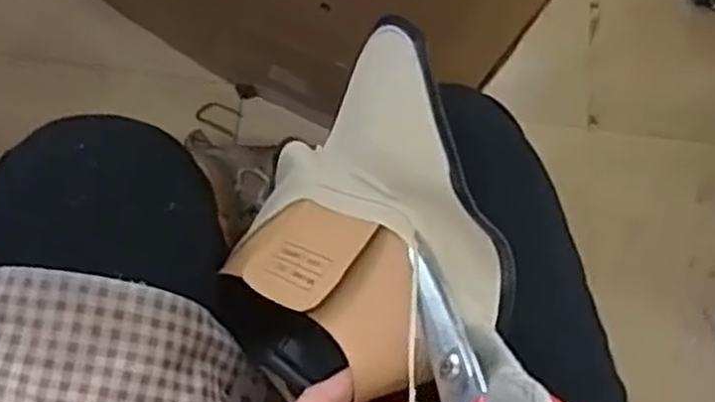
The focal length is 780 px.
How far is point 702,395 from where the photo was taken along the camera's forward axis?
3.517 feet

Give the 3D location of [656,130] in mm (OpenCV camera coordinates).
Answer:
(423, -102, 1136)

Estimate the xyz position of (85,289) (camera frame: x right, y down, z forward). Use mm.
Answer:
(-132, 43, 374)

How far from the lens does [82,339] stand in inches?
14.58

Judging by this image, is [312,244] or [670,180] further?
[670,180]

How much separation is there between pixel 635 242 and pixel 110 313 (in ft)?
2.86

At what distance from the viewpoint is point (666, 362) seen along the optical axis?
3.546 feet

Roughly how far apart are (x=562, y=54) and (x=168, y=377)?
0.90 meters

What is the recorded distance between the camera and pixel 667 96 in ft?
3.78

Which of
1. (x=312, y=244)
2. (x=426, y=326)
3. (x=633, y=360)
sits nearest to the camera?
(x=426, y=326)

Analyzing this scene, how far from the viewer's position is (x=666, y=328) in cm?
108.7

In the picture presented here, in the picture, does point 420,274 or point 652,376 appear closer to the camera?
point 420,274

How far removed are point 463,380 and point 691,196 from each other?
0.85 metres

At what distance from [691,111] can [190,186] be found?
91.6 centimetres

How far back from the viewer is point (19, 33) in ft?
3.70

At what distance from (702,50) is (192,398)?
1.02 metres

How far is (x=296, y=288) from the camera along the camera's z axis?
1.316 ft

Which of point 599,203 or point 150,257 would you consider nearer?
point 150,257

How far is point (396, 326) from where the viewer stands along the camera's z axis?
1.272ft

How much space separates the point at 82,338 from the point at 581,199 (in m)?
0.84

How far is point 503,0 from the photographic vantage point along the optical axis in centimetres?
64.6

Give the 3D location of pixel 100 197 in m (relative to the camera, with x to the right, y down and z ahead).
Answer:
(-0.130, -0.002, 0.387)

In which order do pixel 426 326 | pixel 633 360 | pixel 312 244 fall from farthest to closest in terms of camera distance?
1. pixel 633 360
2. pixel 312 244
3. pixel 426 326
